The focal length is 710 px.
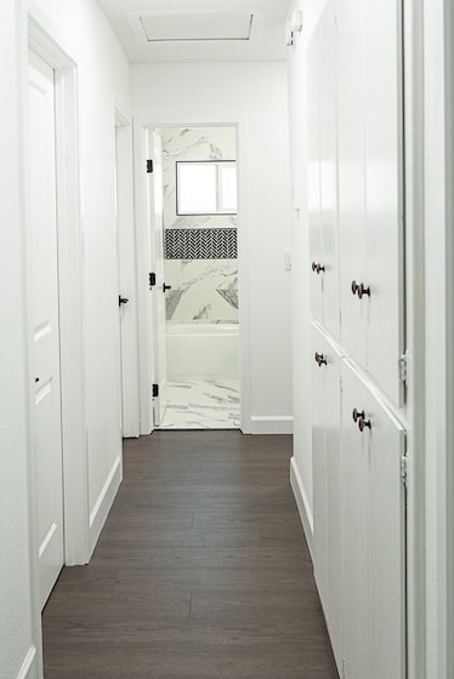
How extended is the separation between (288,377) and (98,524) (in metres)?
1.91

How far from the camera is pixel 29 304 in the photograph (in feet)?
7.01

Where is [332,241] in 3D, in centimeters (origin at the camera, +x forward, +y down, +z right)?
(212, -30, 32)

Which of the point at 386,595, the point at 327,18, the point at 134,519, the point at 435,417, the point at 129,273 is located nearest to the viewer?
the point at 435,417

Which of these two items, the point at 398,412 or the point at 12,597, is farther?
the point at 12,597

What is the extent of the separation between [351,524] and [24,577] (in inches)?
38.1

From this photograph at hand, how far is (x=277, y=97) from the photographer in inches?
179

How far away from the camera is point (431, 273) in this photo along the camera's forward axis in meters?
1.20

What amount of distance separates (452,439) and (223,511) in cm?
260

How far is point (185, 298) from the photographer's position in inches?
277

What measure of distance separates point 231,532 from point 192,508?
0.35m

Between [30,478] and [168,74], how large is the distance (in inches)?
126

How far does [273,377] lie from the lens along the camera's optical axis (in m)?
4.88

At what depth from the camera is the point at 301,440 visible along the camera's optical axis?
11.5ft

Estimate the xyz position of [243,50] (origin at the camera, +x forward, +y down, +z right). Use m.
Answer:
(4.29, -1.83, 0.11)

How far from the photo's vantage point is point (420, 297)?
1243mm

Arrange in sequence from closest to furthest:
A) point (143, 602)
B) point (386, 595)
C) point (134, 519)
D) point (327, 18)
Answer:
point (386, 595) → point (327, 18) → point (143, 602) → point (134, 519)

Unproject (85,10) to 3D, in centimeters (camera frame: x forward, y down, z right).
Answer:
(301, -148, -64)

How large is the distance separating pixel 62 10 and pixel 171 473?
2600mm

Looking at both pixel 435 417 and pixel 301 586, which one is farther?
pixel 301 586

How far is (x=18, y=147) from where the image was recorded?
201cm

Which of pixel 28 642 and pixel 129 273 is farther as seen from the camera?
pixel 129 273

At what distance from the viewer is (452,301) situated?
3.63ft
